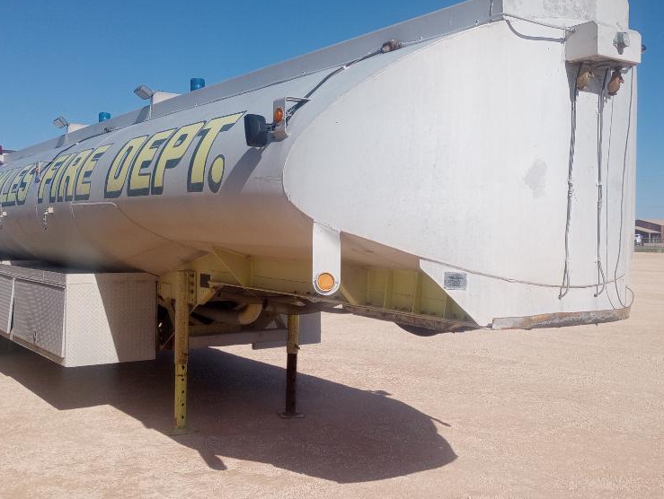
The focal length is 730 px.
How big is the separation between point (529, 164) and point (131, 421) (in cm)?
473

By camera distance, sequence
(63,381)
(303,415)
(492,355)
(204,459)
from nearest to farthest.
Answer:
(204,459) < (303,415) < (63,381) < (492,355)

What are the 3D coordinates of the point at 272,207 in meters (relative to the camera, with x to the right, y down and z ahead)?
(-0.37, -0.26, 4.53)

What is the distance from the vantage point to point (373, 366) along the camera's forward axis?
1006cm

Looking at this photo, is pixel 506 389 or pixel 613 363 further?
pixel 613 363

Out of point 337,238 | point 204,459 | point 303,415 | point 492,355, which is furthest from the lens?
point 492,355

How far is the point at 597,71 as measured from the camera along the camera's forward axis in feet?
15.3

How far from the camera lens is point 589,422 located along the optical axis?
7.21 m

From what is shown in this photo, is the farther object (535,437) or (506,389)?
(506,389)

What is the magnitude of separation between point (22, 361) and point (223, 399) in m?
3.84

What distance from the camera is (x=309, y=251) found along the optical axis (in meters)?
4.83

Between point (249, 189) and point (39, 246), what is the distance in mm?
5352

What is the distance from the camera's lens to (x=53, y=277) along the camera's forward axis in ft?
23.1

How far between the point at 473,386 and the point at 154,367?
4.29 m

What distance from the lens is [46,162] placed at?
9093 millimetres

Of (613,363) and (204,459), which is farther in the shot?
(613,363)

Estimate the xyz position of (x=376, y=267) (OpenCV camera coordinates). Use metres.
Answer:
(0.31, 0.13, 5.03)

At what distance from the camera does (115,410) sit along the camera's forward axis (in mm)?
7633

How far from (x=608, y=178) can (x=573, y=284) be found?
0.77 m

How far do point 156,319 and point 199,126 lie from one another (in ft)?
7.02

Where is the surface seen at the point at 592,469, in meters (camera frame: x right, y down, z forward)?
(2.09, 1.77, 5.79)

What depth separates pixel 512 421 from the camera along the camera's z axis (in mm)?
7199

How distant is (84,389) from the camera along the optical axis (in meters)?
8.66
